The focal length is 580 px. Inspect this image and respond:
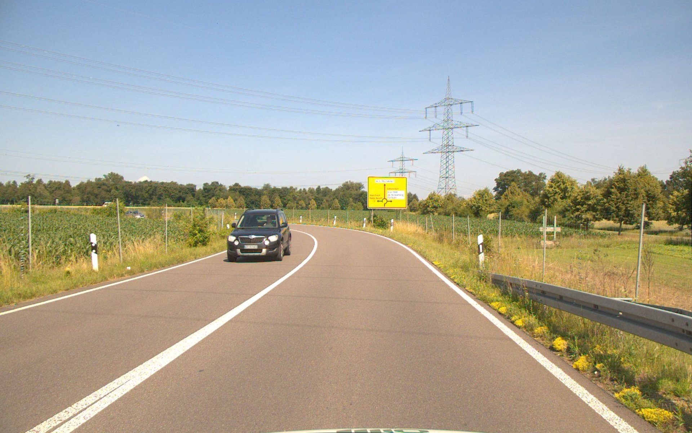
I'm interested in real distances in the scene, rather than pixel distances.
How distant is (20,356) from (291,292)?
5.71 meters

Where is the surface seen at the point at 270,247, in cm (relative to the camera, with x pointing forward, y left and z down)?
(1928, 269, 109)

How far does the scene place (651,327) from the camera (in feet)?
18.0

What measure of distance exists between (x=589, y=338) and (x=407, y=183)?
43.6 metres

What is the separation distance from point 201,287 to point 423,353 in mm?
6890

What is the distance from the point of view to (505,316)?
870cm

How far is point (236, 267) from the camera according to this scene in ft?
54.6

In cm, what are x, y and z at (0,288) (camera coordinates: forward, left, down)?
(1091, 658, 135)

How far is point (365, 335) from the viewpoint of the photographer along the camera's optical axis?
7.24 m

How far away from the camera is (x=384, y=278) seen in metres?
13.5

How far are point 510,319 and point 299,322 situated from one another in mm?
3146

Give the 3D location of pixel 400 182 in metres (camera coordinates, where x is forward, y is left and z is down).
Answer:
(50.16, -4.20, -2.47)

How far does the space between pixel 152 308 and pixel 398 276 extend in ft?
20.6

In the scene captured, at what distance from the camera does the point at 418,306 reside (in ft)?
31.5

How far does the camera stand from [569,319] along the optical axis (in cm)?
794

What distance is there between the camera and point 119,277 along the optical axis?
1415 cm

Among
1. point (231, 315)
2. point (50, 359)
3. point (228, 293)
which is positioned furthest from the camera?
point (228, 293)

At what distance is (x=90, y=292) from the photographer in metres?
11.5

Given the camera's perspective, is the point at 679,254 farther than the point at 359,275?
Yes

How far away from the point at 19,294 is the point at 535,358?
29.7 feet

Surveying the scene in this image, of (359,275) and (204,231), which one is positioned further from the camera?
(204,231)

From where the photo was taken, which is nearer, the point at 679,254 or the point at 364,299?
the point at 364,299

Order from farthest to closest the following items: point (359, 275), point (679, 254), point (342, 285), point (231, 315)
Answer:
point (679, 254) → point (359, 275) → point (342, 285) → point (231, 315)
